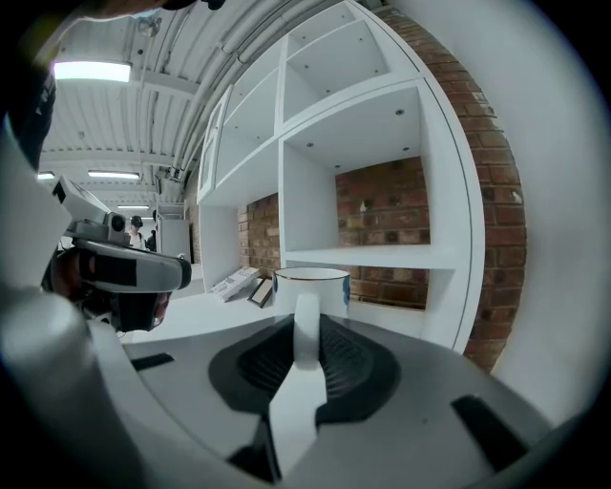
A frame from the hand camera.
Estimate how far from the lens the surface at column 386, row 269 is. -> 436 mm
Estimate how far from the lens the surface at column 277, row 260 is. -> 766 mm
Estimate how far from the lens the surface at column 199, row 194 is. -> 656 mm
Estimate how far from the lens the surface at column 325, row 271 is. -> 155 mm
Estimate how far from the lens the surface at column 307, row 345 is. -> 93 mm
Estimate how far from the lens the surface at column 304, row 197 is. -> 315 mm
